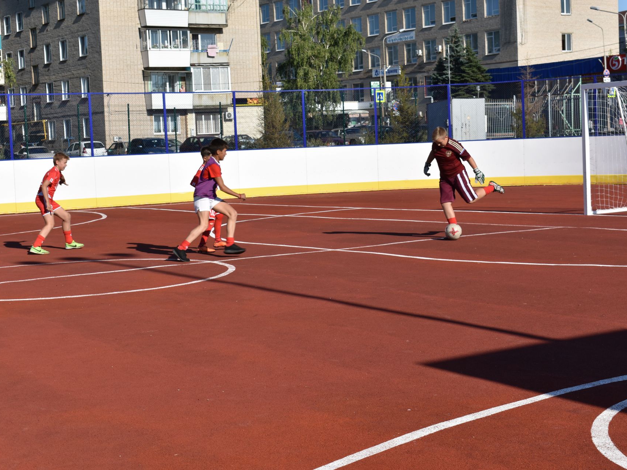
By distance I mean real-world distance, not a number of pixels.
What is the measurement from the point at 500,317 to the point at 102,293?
4.82 metres

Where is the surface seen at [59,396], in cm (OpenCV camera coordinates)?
(-184, 116, 623)

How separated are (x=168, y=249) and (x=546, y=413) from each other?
10.1m

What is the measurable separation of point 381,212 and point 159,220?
526 cm

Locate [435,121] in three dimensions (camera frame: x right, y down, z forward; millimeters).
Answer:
(4125, -3844, 29360)

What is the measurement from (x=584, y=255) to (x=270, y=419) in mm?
8025

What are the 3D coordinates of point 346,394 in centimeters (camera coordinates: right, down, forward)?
(23, 112, 607)

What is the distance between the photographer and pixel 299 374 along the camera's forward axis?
6.65 meters

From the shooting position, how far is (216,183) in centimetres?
1336

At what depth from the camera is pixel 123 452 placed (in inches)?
198

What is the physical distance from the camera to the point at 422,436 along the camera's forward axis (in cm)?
513

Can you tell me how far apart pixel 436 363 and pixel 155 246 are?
9.16m

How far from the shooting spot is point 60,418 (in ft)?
18.7

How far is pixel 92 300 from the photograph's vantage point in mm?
9981

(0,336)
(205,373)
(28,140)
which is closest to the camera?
(205,373)

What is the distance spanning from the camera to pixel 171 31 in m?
61.5

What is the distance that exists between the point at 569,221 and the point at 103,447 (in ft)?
44.3

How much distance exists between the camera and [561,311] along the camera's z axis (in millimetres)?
8605

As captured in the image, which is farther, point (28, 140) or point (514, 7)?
point (514, 7)

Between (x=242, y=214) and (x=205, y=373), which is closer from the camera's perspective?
(x=205, y=373)

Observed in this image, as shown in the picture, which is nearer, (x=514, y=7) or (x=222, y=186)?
(x=222, y=186)

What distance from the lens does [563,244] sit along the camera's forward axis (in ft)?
44.7

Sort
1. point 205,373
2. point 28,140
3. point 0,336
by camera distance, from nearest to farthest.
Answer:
point 205,373 < point 0,336 < point 28,140
